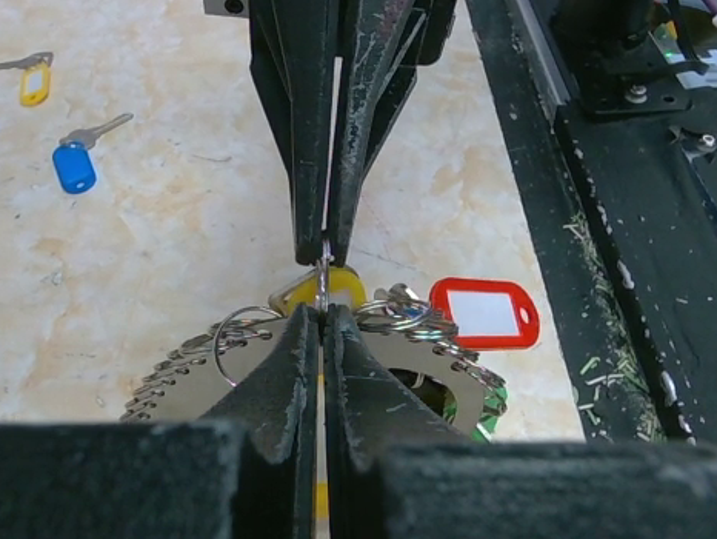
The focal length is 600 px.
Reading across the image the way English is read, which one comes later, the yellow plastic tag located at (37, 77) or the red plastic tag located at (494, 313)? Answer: the red plastic tag
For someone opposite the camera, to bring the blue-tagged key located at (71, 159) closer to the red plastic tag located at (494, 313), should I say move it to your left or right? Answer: left
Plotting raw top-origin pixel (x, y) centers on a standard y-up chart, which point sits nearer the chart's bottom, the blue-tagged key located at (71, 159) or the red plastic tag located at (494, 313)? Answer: the blue-tagged key
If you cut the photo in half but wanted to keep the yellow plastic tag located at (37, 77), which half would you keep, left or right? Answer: left
